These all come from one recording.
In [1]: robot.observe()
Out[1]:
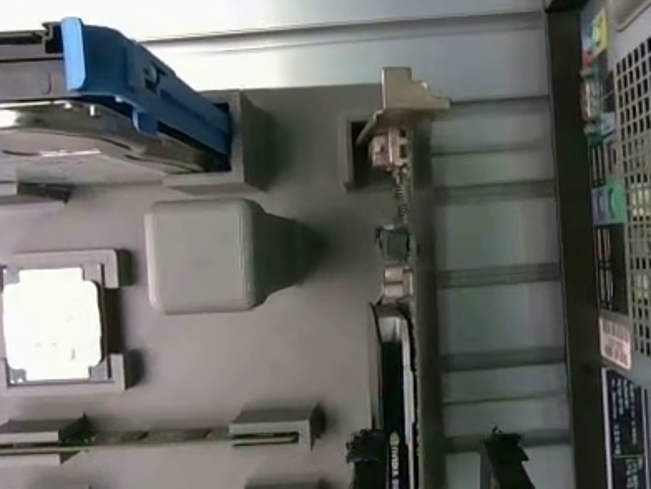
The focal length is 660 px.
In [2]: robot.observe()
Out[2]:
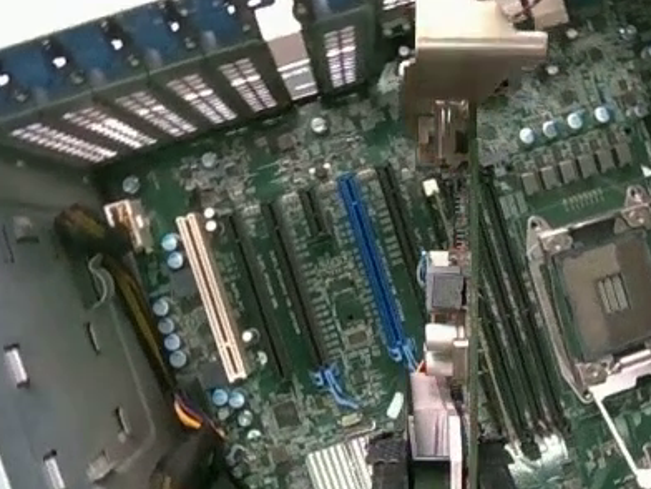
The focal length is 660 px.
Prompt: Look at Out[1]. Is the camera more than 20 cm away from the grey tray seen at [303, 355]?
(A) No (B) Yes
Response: (B) Yes

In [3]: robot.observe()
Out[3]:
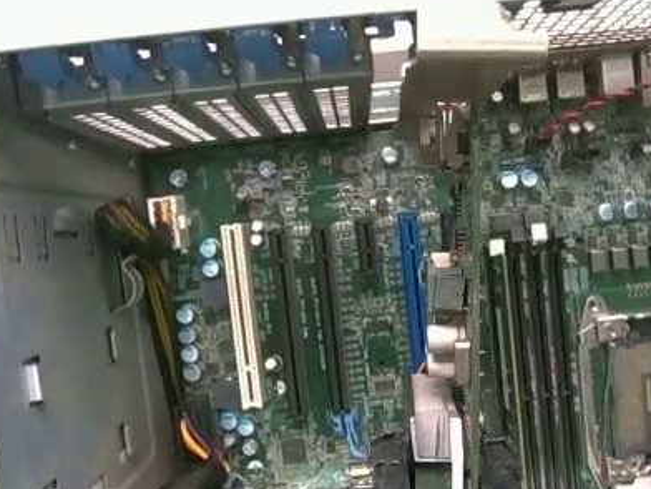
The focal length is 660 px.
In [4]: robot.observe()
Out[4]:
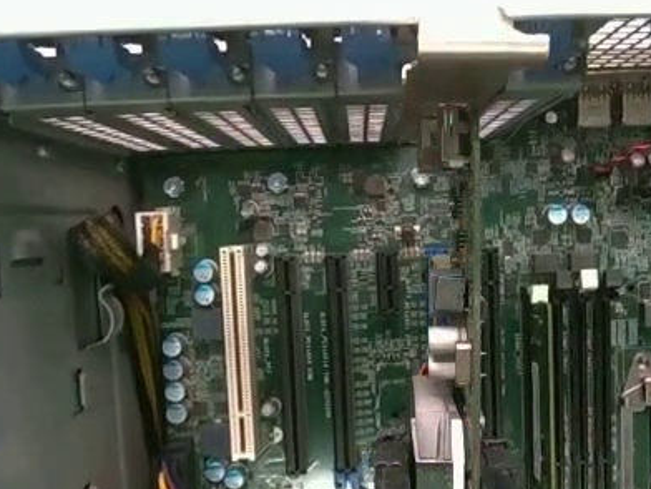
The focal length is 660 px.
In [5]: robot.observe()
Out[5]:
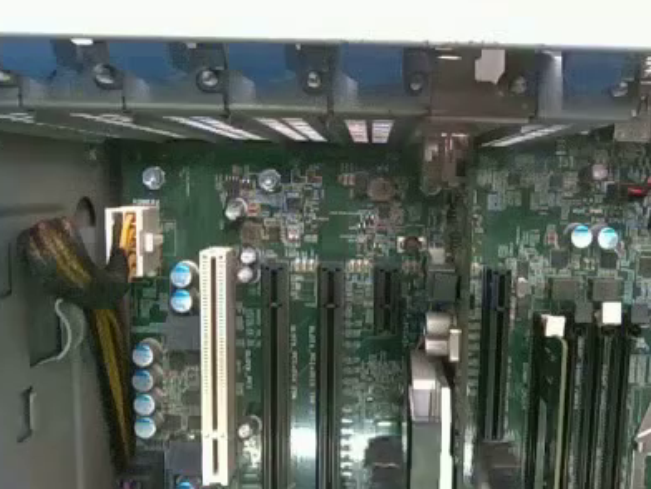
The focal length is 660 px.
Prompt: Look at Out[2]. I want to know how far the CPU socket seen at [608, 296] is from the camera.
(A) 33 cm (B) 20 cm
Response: (A) 33 cm

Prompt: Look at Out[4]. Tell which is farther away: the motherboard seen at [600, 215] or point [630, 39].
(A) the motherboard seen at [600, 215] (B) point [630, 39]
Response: (A) the motherboard seen at [600, 215]

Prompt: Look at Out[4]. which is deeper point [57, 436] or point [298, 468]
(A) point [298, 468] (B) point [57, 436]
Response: (A) point [298, 468]

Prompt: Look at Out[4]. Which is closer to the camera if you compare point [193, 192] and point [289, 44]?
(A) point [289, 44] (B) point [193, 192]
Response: (A) point [289, 44]

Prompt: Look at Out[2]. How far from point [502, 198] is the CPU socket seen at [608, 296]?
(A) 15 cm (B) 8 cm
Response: (B) 8 cm

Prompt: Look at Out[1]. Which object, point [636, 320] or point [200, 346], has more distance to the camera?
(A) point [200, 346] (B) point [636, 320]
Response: (A) point [200, 346]

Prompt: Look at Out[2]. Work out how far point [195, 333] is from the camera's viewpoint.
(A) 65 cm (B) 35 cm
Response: (B) 35 cm

